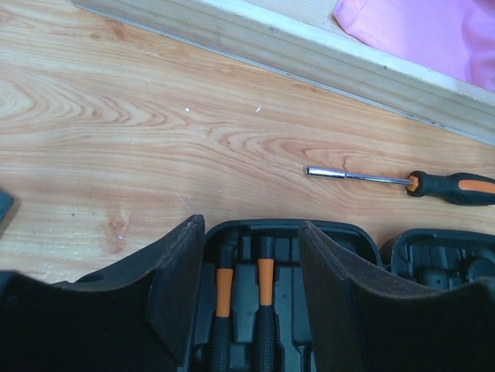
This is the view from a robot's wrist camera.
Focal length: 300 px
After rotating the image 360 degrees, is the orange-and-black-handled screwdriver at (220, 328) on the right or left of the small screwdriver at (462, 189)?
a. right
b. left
b

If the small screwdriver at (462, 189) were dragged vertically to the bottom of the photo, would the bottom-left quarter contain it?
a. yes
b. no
b

